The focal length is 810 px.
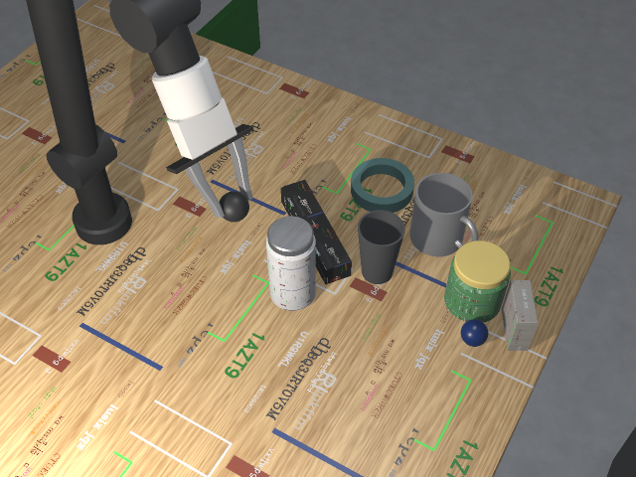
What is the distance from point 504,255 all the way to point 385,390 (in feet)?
0.84

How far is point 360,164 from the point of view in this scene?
1383mm

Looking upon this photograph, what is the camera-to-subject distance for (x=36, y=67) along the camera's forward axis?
158.4cm

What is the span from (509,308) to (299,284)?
0.31 meters

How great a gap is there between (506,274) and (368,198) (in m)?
0.29

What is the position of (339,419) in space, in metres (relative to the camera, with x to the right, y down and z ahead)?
(0.029, 0.250, 1.109)

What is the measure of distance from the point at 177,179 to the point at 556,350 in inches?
48.47

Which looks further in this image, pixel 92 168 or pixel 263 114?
pixel 263 114

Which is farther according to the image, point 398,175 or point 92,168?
point 398,175

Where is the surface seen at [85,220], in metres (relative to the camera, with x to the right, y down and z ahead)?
(-0.371, -0.029, 1.290)

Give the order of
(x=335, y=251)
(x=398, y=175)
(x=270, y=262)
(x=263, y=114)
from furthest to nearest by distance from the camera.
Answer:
(x=263, y=114) → (x=398, y=175) → (x=335, y=251) → (x=270, y=262)

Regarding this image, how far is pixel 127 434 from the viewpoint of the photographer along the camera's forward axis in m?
1.09

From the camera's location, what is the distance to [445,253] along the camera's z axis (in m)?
1.28

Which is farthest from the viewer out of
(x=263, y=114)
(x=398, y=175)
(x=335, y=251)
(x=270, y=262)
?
(x=263, y=114)

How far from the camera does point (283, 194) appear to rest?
1.33 meters

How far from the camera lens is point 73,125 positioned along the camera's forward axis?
111.2 centimetres

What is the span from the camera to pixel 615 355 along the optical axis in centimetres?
214.4

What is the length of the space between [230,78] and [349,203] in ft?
1.29

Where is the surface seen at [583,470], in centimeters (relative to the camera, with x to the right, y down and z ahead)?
(64.1, 55.9, 194.2)

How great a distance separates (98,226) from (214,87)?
43.2 cm

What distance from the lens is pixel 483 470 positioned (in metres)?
1.06

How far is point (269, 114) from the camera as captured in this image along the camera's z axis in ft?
4.91

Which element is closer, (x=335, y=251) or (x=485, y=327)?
(x=485, y=327)
